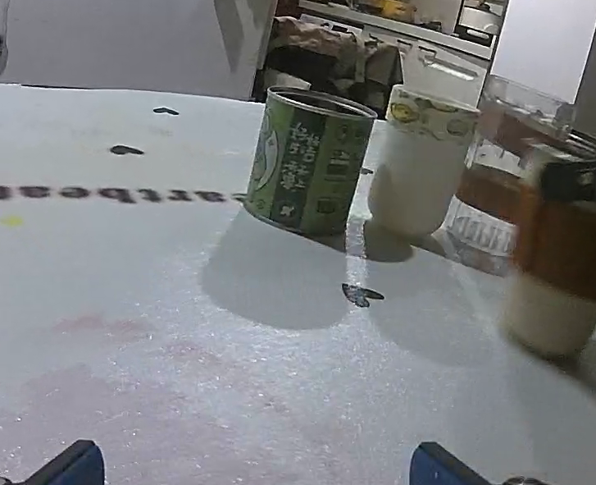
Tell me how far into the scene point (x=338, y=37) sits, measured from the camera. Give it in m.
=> 1.507 m
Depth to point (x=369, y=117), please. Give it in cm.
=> 38.5 cm
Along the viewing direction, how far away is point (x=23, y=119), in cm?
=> 50.4 cm
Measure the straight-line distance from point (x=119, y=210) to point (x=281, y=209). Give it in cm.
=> 10.2 cm
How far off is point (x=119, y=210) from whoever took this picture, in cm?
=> 36.4 cm
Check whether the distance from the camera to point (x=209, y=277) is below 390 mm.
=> yes
